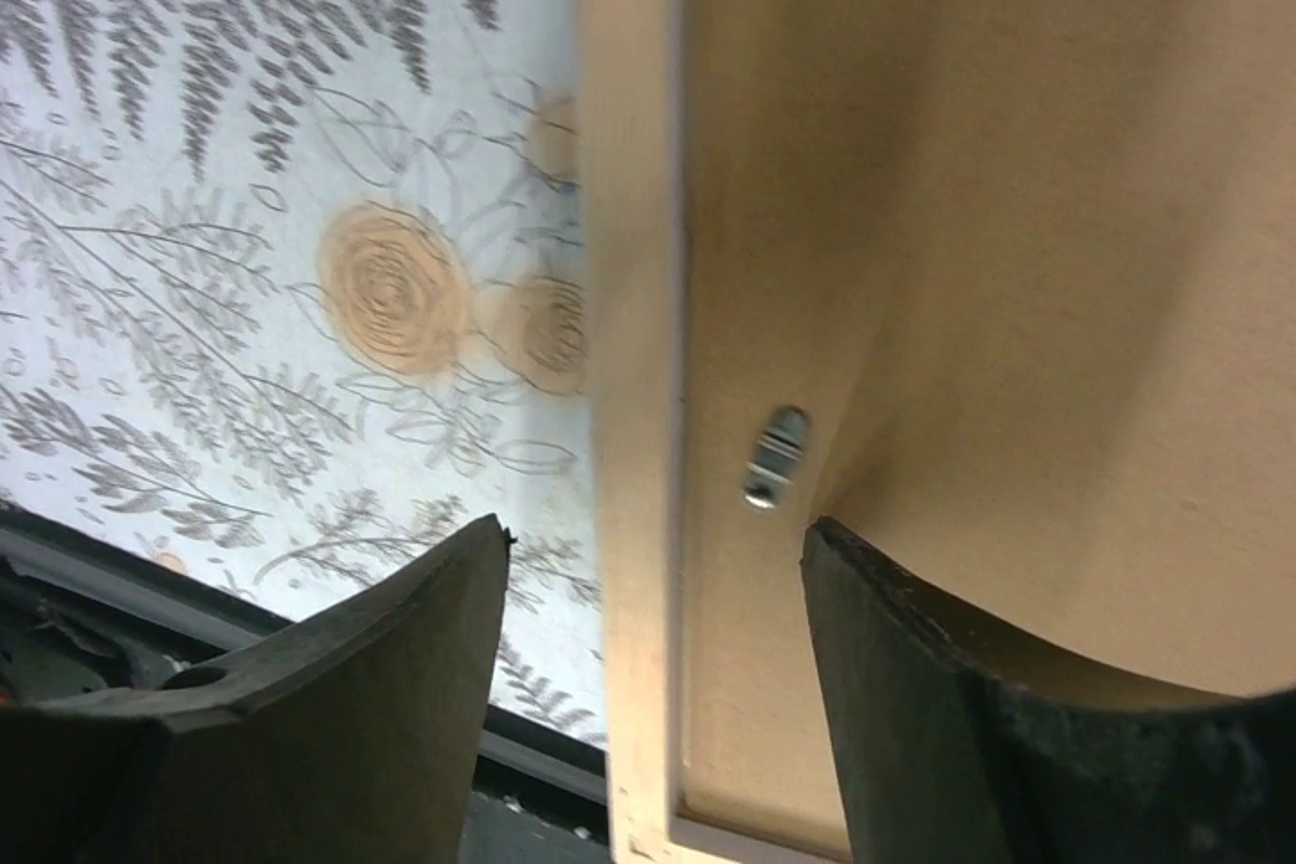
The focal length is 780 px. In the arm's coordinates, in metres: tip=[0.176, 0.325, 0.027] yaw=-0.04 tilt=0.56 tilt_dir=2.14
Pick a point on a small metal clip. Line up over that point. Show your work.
Small metal clip: at (780, 445)
Where the gripper would land: (681, 496)
Offset right in the image ≈ 0.020 m
Offset up in the image ≈ 0.013 m
Image right, in the arm's axes = (cos(yaw), sin(yaw)) = (cos(-0.04), sin(-0.04)) = (0.999, -0.040)
Image up, in the arm's axes = (-sin(yaw), cos(yaw)) = (0.040, 0.999)
Move = offset right × image right + offset up × image up = 0.020 × (0.999, -0.040) + 0.013 × (0.040, 0.999) = (0.021, 0.012) m
Target = tip + move = (0.176, 0.325) + (0.021, 0.012) = (0.197, 0.337) m
Distance to move = √(0.021² + 0.012²) = 0.024 m
Lined up before the move (within 0.02 m)? 0.024 ≥ 0.02, so no
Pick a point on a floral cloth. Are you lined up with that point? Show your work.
Floral cloth: at (238, 305)
Where the gripper would land: (681, 496)
Offset right in the image ≈ -0.117 m
Offset up in the image ≈ 0.030 m
Image right, in the arm's axes = (cos(yaw), sin(yaw)) = (cos(-0.04), sin(-0.04)) = (0.999, -0.040)
Image up, in the arm's axes = (-sin(yaw), cos(yaw)) = (0.040, 0.999)
Move = offset right × image right + offset up × image up = -0.117 × (0.999, -0.040) + 0.030 × (0.040, 0.999) = (-0.116, 0.035) m
Target = tip + move = (0.176, 0.325) + (-0.116, 0.035) = (0.060, 0.360) m
Distance to move = √((-0.116)² + 0.035²) = 0.121 m
Lined up (within 0.02 m)? 0.121 ≥ 0.02, so no
